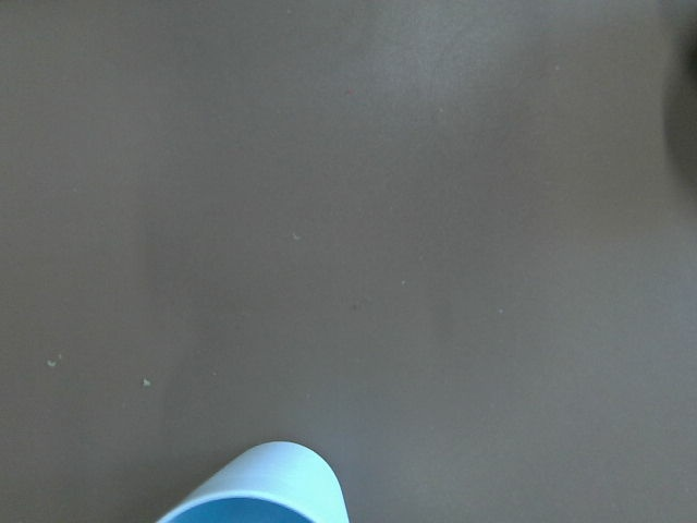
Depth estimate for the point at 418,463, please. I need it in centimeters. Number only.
23.5
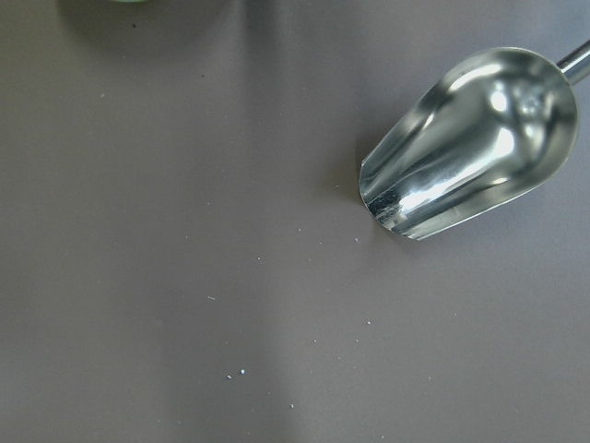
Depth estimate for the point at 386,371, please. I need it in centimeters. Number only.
32.1
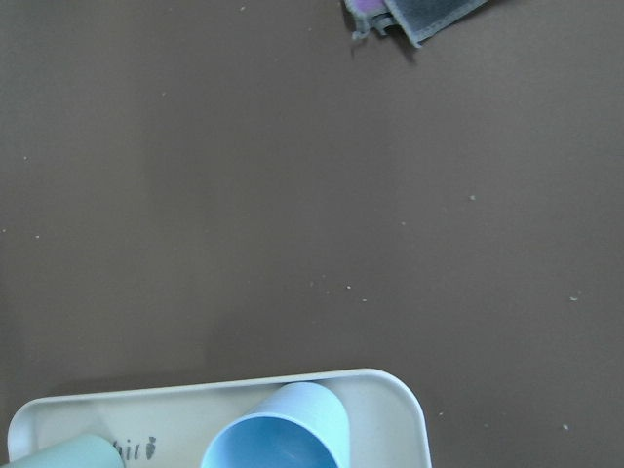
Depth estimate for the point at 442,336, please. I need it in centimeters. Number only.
28.5
